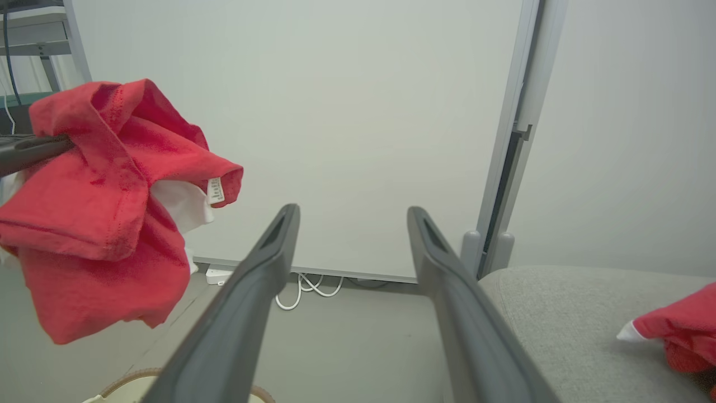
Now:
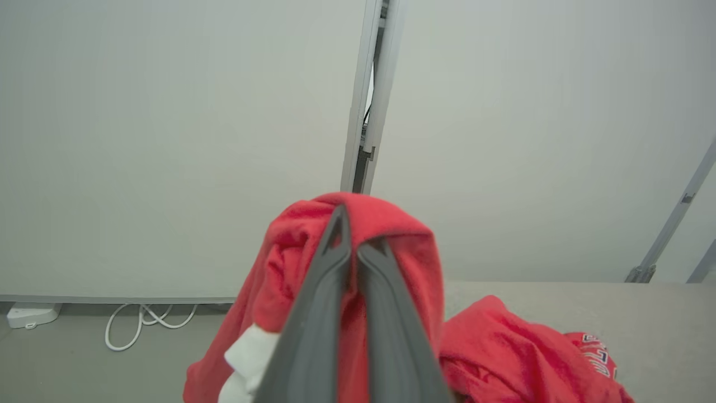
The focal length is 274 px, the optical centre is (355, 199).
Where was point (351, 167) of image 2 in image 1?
[502, 150]
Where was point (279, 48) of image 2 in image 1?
[437, 32]
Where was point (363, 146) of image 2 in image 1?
[517, 126]
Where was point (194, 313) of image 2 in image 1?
[341, 285]
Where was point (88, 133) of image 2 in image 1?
[274, 127]
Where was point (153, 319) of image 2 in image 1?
[309, 286]
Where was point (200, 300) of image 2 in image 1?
[345, 273]
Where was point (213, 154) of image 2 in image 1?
[370, 140]
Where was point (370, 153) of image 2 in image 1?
[525, 132]
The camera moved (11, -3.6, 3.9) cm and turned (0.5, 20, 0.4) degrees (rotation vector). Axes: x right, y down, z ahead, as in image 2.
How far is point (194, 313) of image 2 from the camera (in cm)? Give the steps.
In image 1: (341, 285)
Lens distortion: small
With the camera's turn undone = (341, 285) rotated by (-0.5, -20, -0.4) degrees = (240, 295)
Parallax in x = 240 - 194 = 46 px
Pixels from centre = 240 - 355 = -115 px
Depth = (focal length * move right - pixels from centre * move ahead) / parallax = (274 * 11 - (-115) * 3.9) / 46 = (3014 - (-448.5)) / 46 = 3462.5 / 46 = 75.3 cm
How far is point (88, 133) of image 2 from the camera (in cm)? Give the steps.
In image 1: (274, 127)
Lens distortion: too large to triangulate
Estimated depth ≈ 49.8 cm
